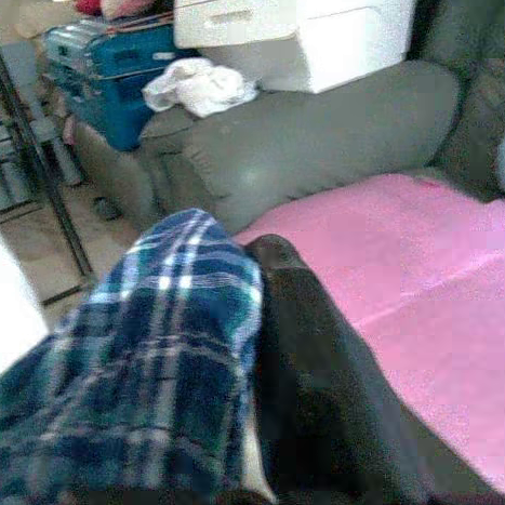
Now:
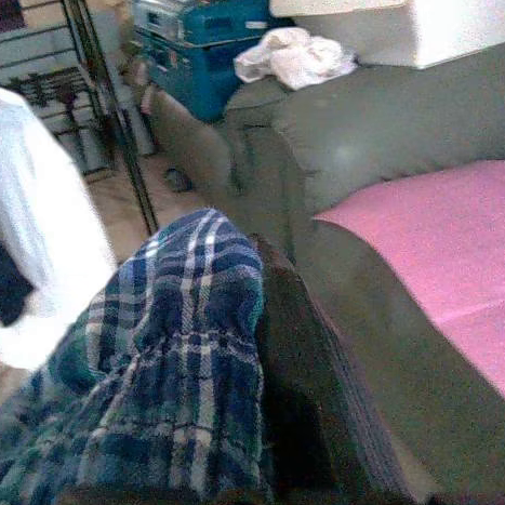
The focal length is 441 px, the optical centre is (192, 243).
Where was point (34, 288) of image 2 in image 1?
out of view
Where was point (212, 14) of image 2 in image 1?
[119, 47]
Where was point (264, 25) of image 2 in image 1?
[170, 56]
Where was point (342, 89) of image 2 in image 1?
[244, 115]
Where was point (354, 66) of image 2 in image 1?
[255, 93]
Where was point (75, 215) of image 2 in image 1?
out of view
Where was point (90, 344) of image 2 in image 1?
on the gripper
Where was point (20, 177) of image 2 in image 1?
out of view
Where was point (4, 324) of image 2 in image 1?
out of view
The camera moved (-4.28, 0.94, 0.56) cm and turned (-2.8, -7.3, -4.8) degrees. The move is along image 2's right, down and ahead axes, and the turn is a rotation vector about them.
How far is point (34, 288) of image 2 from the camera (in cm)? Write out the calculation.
In image 1: out of view, so can't triangulate
Depth ~ 76.4 cm
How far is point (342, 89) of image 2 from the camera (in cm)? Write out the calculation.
In image 1: (244, 115)
Lens distortion: small
Without the rotation = (244, 115) rotated by (2.8, 7.3, 4.8) degrees = (315, 95)
Parallax in x = 315 - 342 = -27 px
Pixels from centre = 315 - 192 = 123 px
Depth = (focal length * move right - pixels from centre * move ahead) / parallax = (441 * (-4.28) - 123 * 0.56) / (-27) = (-1887.48 - 68.88) / (-27) = -1956.36 / (-27) = 72.5 cm
